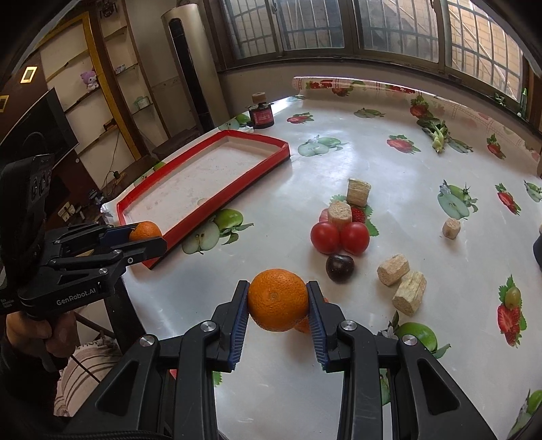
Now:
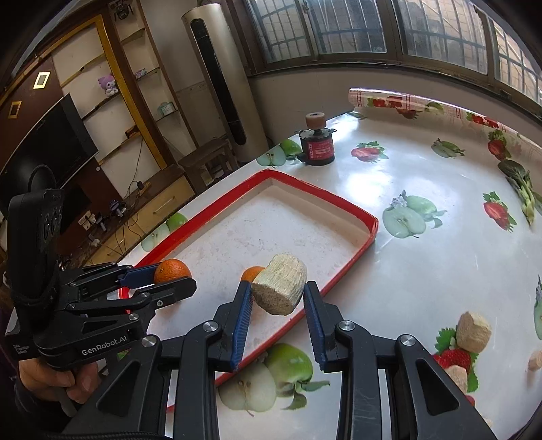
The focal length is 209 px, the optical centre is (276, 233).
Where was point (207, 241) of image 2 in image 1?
[182, 174]
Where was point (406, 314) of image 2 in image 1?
[306, 188]
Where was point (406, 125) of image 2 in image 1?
[339, 101]
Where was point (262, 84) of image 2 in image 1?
[230, 79]
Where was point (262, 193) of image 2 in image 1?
[220, 146]
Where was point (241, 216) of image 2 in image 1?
[205, 158]
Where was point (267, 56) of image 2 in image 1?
[236, 53]
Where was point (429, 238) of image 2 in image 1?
[328, 155]
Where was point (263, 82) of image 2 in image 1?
[231, 77]
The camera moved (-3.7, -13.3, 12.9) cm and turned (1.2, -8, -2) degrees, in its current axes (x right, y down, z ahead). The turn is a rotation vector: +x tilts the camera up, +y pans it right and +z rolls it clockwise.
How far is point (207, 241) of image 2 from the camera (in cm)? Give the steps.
Same point in image 1: (182, 174)
Lens distortion: too large to triangulate
Estimated depth ≈ 29.2 cm
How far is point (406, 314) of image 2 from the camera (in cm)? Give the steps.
Same point in image 1: (306, 188)
Lens distortion: too large to triangulate
Estimated depth ≈ 15.9 cm
